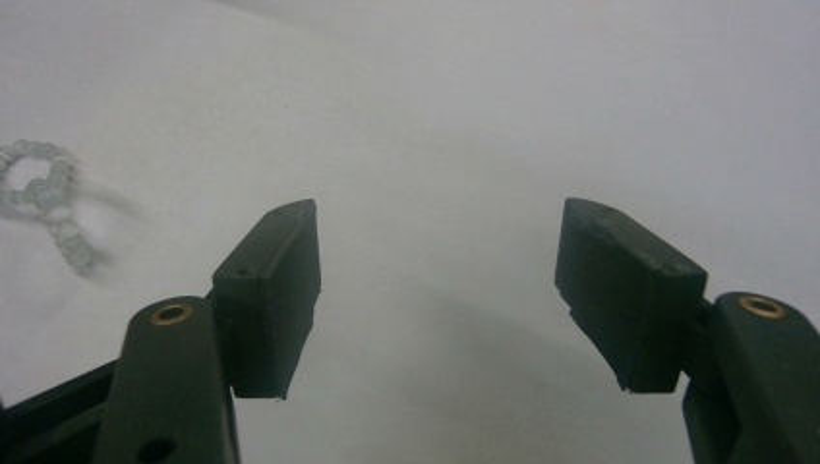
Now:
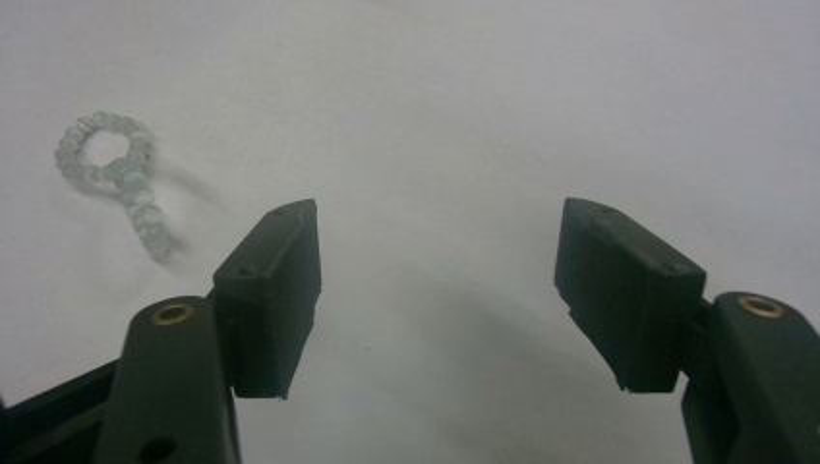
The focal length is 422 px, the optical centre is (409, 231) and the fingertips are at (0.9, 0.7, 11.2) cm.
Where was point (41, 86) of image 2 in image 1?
out of view
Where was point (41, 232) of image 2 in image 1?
out of view
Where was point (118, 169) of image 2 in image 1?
[33, 189]
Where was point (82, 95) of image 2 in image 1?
[5, 125]
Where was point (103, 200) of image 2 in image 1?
[26, 222]
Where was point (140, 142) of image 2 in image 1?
[62, 165]
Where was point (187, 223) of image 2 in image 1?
[109, 237]
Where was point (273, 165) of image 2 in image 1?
[195, 177]
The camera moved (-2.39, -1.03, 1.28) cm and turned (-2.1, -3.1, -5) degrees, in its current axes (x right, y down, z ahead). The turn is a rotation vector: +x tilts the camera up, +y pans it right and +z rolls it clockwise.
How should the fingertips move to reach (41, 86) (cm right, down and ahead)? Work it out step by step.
Same point in image 1: out of view, so can't triangulate
Depth ≈ 17.9 cm
Right of the camera ≈ -15.8 cm
Down from the camera ≈ -6.2 cm
Offset = (right, down, depth) − fingertips = (-15.8, -6.2, 17.9) − (0.9, 0.7, 11.2) = (-16.7, -6.9, 6.7) cm
If I closed now, would that point be between the fingertips? no
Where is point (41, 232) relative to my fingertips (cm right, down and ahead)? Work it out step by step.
Same point in image 1: out of view, so can't triangulate
Depth ≈ 14.9 cm
Right of the camera = (x − centre x) × depth ÷ focal length = (41 − 409) × 14.9 ÷ 422 = -13.0 cm
Down from the camera = (y − centre y) × depth ÷ focal length = (232 − 231) × 14.9 ÷ 422 = 0.0 cm
Offset = (right, down, depth) − fingertips = (-13.0, 0.0, 14.9) − (0.9, 0.7, 11.2) = (-13.9, -0.7, 3.7) cm
If I closed now, would that point be between the fingertips? no
